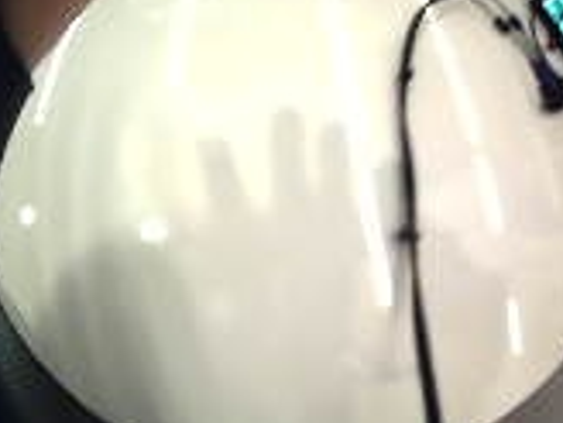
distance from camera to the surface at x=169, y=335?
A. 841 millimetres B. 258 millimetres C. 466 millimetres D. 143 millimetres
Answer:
D
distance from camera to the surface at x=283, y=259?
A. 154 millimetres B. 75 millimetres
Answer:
A
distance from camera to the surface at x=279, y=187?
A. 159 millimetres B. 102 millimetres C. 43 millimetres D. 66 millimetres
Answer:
A
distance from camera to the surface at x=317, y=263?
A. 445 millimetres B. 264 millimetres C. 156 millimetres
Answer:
C
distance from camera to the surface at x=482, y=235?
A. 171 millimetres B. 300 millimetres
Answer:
A
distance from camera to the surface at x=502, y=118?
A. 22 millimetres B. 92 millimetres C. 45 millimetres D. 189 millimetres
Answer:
D
